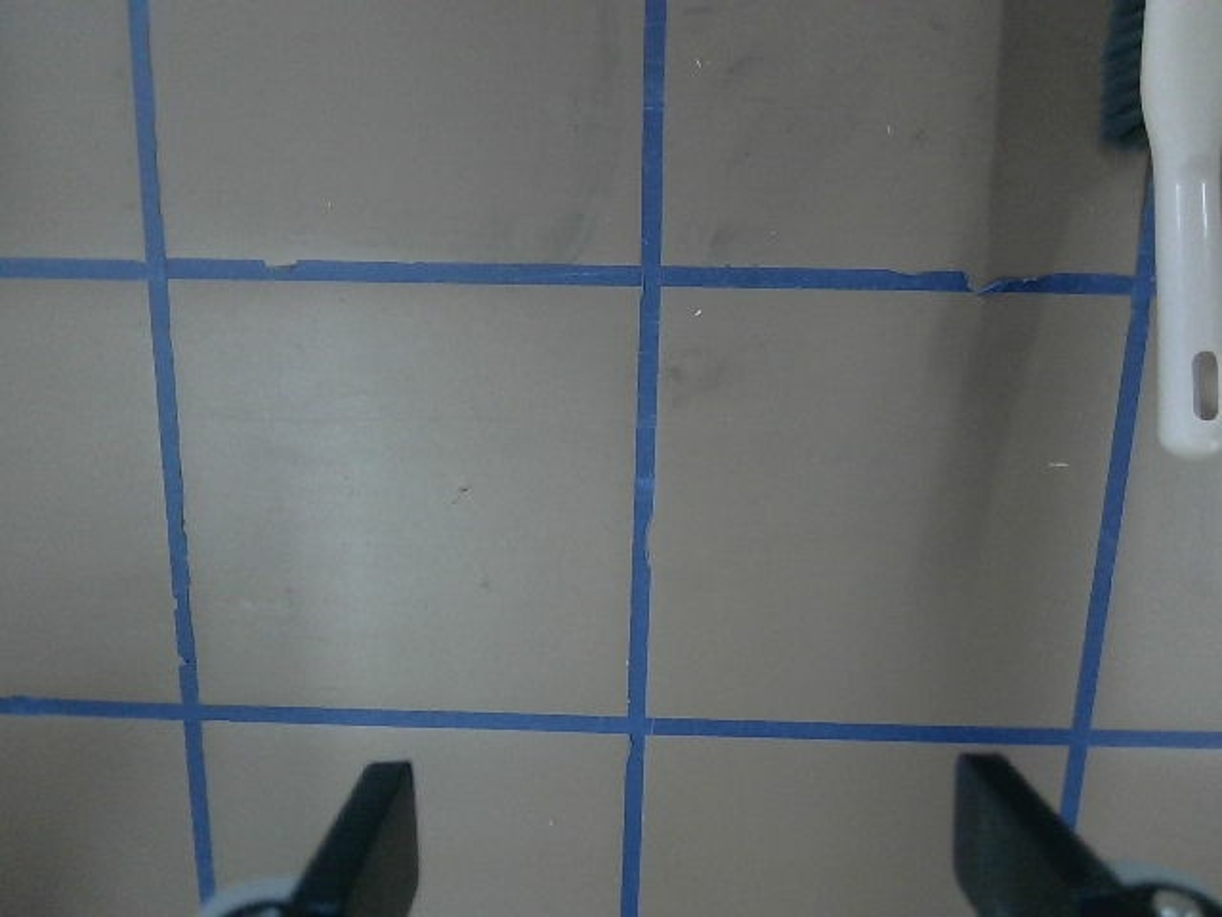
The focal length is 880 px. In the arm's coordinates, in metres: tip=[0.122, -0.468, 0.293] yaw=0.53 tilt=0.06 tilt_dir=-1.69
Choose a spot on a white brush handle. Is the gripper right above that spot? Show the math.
White brush handle: pixel (1180, 46)
Spot straight below the gripper: (661, 490)
Offset right in the picture ≈ 0.211 m
Offset up in the picture ≈ 0.190 m
Picture right, in the arm's axes = (cos(yaw), sin(yaw)) = (cos(0.53), sin(0.53)) = (0.863, 0.506)
Picture up, in the arm's axes = (-sin(yaw), cos(yaw)) = (-0.506, 0.863)
Move = offset right × picture right + offset up × picture up = 0.211 × (0.863, 0.506) + 0.190 × (-0.506, 0.863) = (0.086, 0.271) m
Goal = tip + move = (0.122, -0.468) + (0.086, 0.271) = (0.208, -0.197) m
Length of the move = √(0.086² + 0.271²) = 0.284 m
Lined up (within 0.02 m)? 0.284 ≥ 0.02, so no
